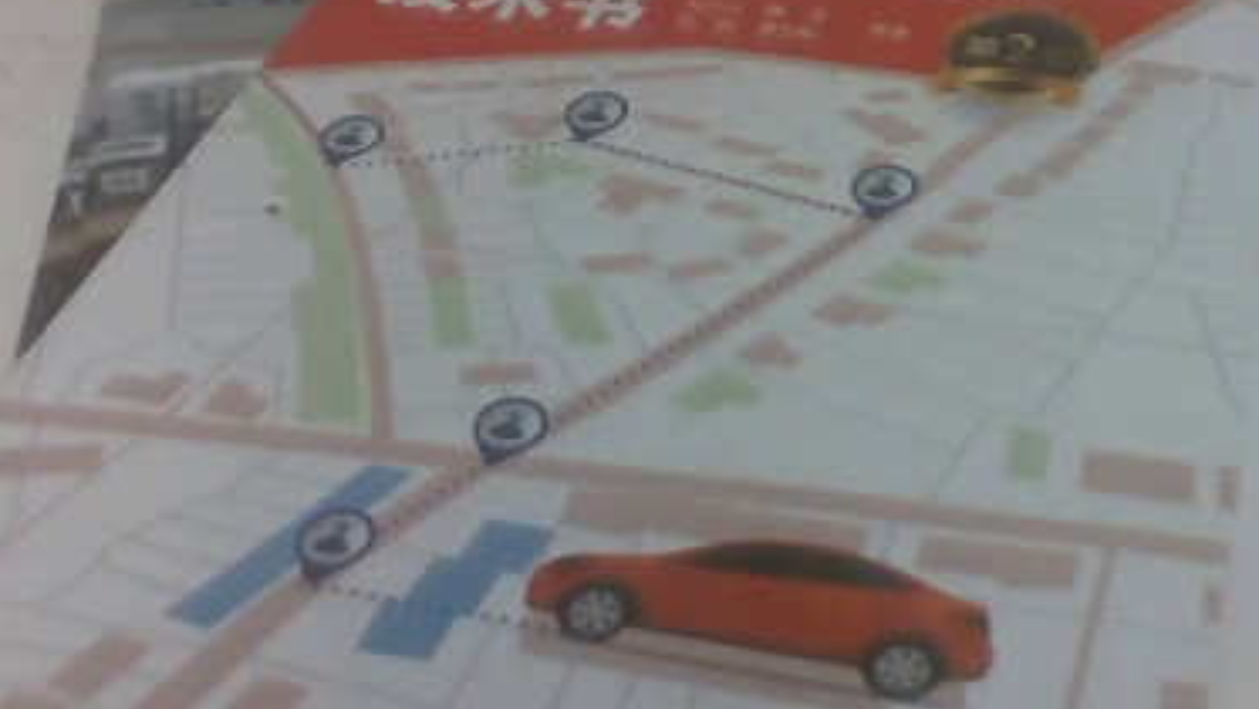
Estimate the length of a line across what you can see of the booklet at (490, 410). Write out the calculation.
Physical size ≈ 17.8 cm
Endpoints: (39, 346), (1235, 516)
Apparent size = √((1235 − 39)² + (516 − 346)²) = 1208 px
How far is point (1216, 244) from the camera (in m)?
0.317
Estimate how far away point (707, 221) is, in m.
0.317
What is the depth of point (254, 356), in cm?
30.4
